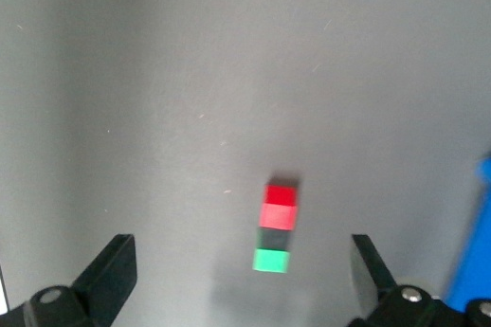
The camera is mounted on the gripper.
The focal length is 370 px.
> With y measured upward from the image's bottom edge, which of the red cube at x=279, y=209 or the green cube at x=268, y=260 comes first when sorting by y ascending?
The green cube
> Which of the green cube at x=268, y=260 or the red cube at x=279, y=209 survives longer if the picture is cropped downward from its top?
The green cube
